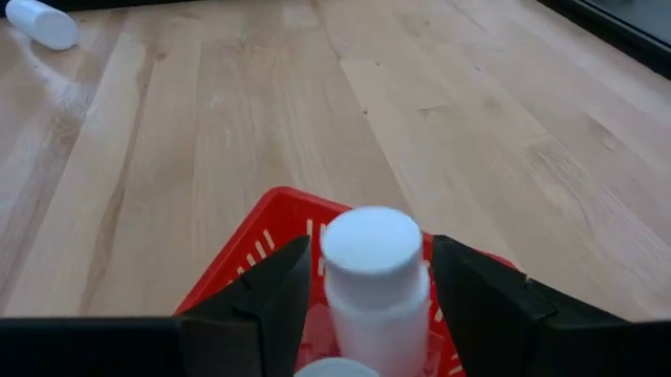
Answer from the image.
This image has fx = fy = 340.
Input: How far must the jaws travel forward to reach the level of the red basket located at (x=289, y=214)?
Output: 5.3 centimetres
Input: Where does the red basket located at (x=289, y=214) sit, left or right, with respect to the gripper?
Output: left
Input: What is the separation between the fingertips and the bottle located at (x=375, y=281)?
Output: 2.2 centimetres
